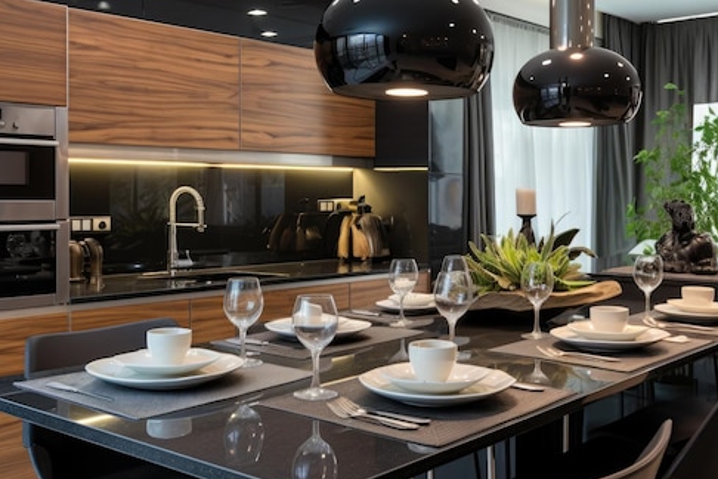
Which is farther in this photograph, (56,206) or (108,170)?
(108,170)

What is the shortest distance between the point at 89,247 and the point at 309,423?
103 inches

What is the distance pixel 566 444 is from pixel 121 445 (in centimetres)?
162

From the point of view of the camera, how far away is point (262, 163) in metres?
4.35

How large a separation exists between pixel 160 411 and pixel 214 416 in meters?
0.10

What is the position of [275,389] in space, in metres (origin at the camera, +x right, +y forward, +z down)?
(-0.16, 1.68, 0.29)

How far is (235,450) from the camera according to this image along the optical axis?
4.23 ft

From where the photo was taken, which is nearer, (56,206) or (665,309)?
(665,309)

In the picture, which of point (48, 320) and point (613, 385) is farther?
point (48, 320)

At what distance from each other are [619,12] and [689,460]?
5507 mm

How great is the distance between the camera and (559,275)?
8.51 feet

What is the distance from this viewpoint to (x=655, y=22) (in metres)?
7.05

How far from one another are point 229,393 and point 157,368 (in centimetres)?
15

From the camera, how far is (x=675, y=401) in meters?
2.66

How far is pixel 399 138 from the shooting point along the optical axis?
4.85 meters

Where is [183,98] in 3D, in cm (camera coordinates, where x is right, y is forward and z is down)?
(-76, 388, -61)

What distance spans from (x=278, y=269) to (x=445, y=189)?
1061mm

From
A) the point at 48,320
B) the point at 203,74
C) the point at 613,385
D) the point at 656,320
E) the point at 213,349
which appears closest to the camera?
the point at 613,385

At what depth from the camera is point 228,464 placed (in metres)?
1.21

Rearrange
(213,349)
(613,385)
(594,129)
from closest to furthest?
(613,385) < (213,349) < (594,129)

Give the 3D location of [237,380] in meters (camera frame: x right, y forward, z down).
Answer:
(-0.24, 1.74, 0.28)

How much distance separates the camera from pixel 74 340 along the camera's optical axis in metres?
2.17

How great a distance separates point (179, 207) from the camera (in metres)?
4.29
